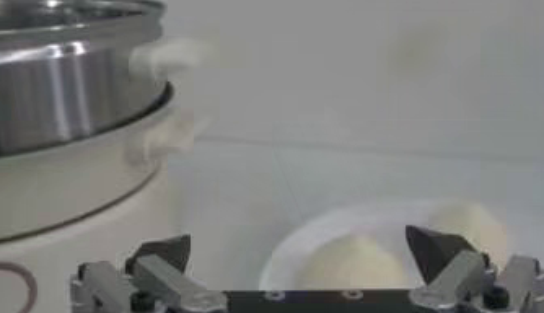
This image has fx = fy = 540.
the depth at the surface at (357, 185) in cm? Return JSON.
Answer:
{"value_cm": 63.5}
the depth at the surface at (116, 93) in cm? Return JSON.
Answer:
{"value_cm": 36.9}
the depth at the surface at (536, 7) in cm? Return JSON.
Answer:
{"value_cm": 64.2}
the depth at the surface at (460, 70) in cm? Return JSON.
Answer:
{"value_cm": 68.6}
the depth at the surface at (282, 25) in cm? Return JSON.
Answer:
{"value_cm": 70.5}
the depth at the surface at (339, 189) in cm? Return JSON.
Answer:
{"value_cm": 62.2}
